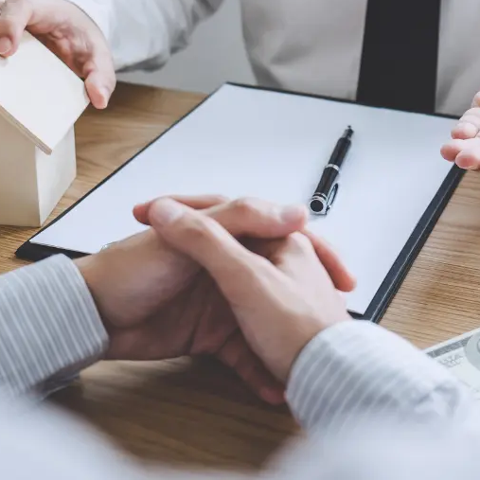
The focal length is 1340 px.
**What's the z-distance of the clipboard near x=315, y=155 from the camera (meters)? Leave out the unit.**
1.046

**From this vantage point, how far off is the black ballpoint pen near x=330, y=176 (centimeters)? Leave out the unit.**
99.4

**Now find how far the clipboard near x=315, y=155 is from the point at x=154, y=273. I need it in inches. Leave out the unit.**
11.0

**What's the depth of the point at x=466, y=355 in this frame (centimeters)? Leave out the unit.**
83.1

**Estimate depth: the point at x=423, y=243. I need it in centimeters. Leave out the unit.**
94.7

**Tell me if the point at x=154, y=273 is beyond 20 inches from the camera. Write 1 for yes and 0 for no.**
1

